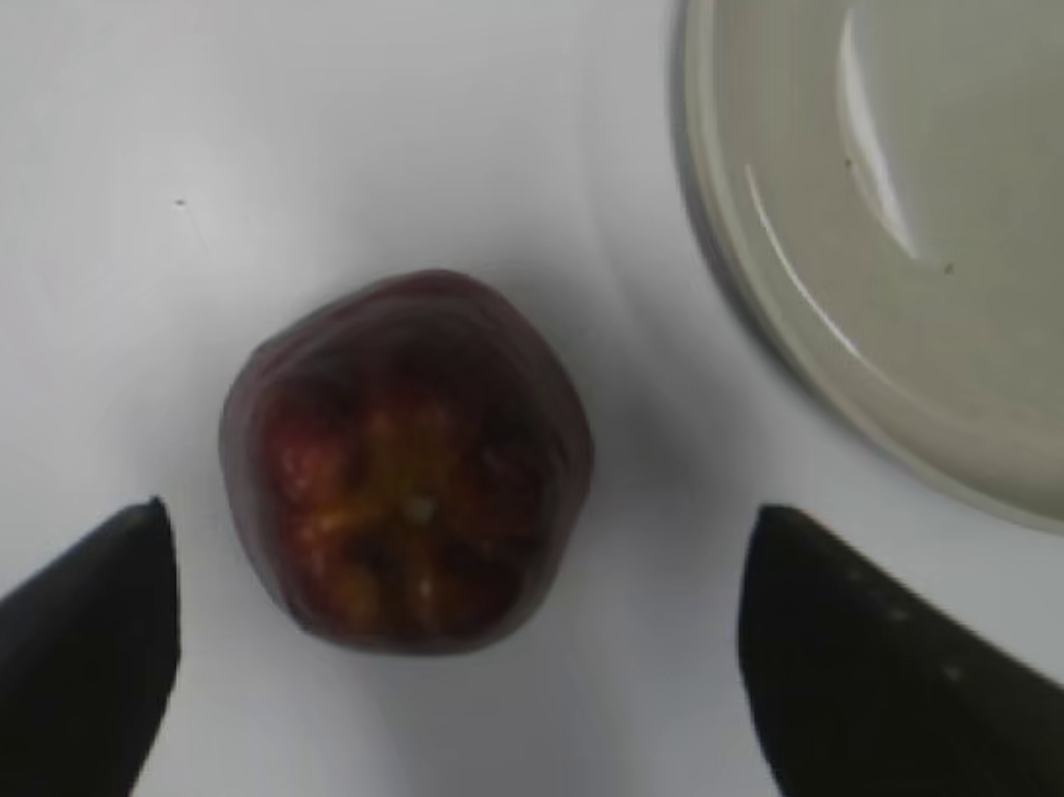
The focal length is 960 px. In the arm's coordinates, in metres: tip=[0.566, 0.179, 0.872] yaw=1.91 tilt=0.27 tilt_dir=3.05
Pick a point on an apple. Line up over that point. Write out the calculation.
Apple: at (408, 459)
Spot straight below the gripper: (430, 500)
Error right in the picture ≈ -0.003 m
Error up in the picture ≈ 0.006 m
Picture right, in the arm's axes = (cos(yaw), sin(yaw)) = (cos(1.91), sin(1.91)) = (-0.333, 0.943)
Picture up, in the arm's axes = (-sin(yaw), cos(yaw)) = (-0.943, -0.333)
Move = error right × picture right + error up × picture up = -0.003 × (-0.333, 0.943) + 0.006 × (-0.943, -0.333) = (-0.005, -0.005) m
New position = tip + move = (0.566, 0.179) + (-0.005, -0.005) = (0.561, 0.174) m
Distance to move = √((-0.005)² + (-0.005)²) = 0.007 m
Lined up already (within 0.02 m)? 0.007 < 0.02, so yes
